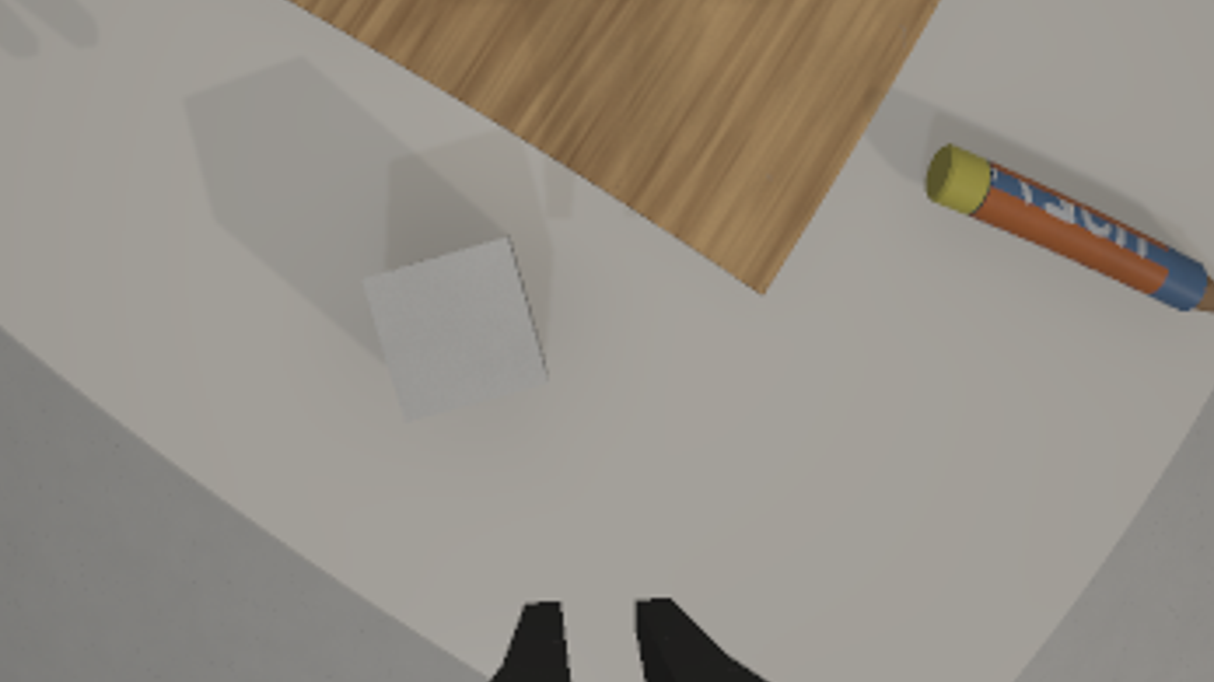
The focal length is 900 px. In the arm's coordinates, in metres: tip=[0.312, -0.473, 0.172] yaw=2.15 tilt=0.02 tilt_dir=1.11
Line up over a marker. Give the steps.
Marker: at (1072, 232)
Going straight down, the gripper lands at: (572, 482)
Offset right in the image ~ 0.133 m
Offset up in the image ~ 0.064 m
Image right, in the arm's axes = (cos(yaw), sin(yaw)) = (cos(2.15), sin(2.15)) = (-0.547, 0.837)
Image up, in the arm's axes = (-sin(yaw), cos(yaw)) = (-0.837, -0.547)
Move = offset right * image right + offset up * image up = 0.133 * (-0.547, 0.837) + 0.064 * (-0.837, -0.547) = (-0.126, 0.076) m
Target = tip + move = (0.312, -0.473) + (-0.126, 0.076) = (0.186, -0.397) m
Length of the move = sqrt((-0.126)**2 + 0.076**2) = 0.147 m
Already lined up (within 0.02 m)? 0.147 >= 0.02, so no
